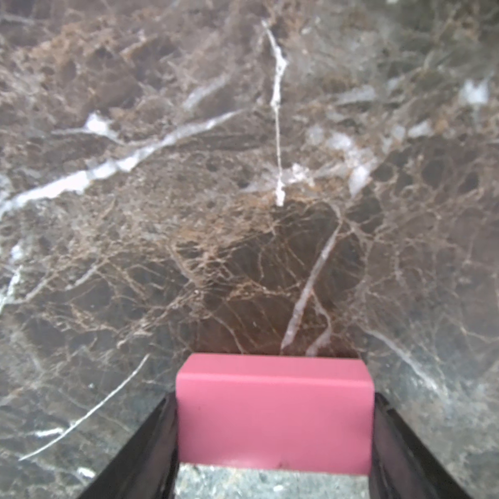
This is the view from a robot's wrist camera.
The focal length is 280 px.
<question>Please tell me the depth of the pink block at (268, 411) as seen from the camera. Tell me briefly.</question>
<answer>86 mm from the camera.</answer>
